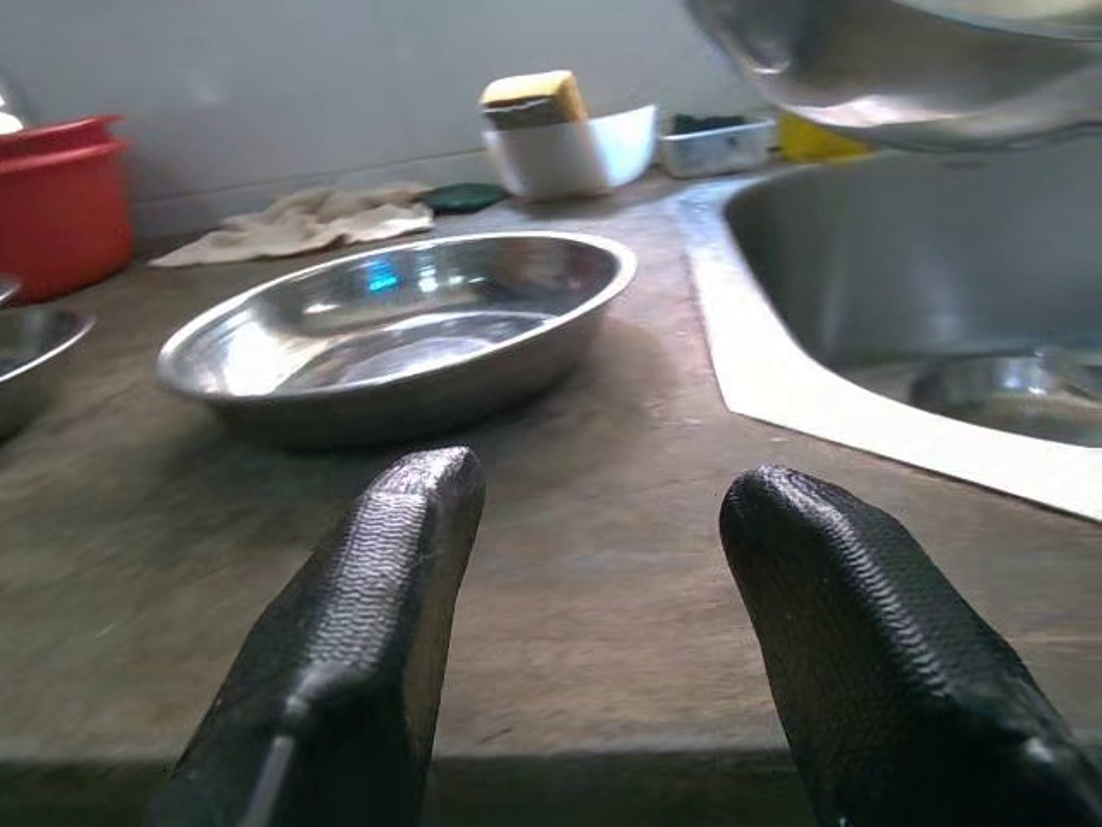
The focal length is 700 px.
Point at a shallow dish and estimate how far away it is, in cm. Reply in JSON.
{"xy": [396, 326], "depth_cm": 30.4}
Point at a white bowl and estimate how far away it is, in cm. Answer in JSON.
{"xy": [560, 128], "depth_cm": 49.2}
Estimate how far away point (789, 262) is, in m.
0.518
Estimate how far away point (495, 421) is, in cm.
22.1
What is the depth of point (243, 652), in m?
0.062
